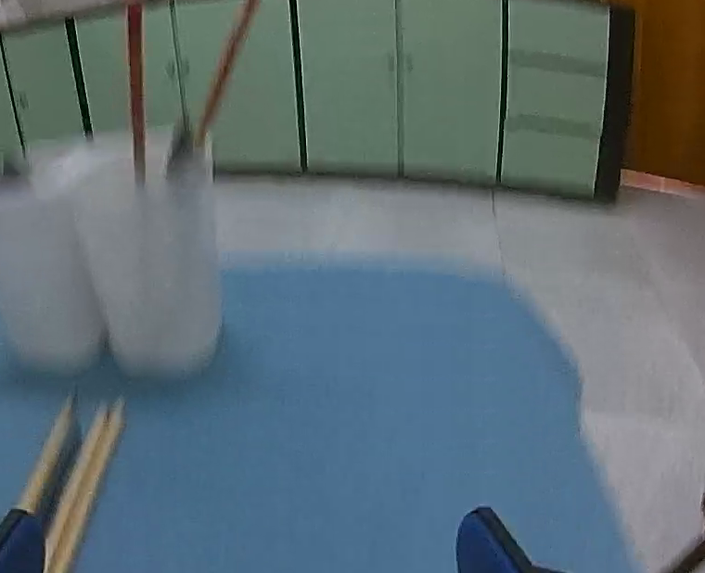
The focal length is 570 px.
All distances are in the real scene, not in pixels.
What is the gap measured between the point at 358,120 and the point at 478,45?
1.694 feet

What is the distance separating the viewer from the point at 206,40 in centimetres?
194.9

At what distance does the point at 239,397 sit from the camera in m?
0.291

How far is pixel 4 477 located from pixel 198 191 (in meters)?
0.176

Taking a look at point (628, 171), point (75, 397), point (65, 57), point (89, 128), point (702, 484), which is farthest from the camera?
point (628, 171)

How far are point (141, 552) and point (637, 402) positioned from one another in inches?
44.00

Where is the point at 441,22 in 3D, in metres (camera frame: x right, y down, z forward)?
(0.328, -0.900, 1.792)

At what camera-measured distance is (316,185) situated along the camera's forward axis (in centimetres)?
212.6

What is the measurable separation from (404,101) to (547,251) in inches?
28.75

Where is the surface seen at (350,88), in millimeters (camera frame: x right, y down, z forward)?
(11, -710, 1969)

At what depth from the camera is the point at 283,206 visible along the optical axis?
6.336 feet

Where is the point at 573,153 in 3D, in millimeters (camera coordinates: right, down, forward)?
(808, -493, 1926)

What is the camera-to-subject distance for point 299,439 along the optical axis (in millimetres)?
266

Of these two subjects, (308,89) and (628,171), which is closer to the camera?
(308,89)

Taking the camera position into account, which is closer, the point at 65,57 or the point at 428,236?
the point at 428,236

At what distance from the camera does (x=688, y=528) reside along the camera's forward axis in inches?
31.17

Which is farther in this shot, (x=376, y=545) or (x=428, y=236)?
(x=428, y=236)

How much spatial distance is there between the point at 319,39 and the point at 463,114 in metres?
0.559

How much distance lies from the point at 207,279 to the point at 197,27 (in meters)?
1.941

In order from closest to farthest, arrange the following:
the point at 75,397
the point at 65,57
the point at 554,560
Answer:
the point at 554,560
the point at 75,397
the point at 65,57

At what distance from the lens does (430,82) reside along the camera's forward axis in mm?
1905

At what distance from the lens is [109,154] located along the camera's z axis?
0.982 feet

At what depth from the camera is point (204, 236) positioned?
0.980 feet
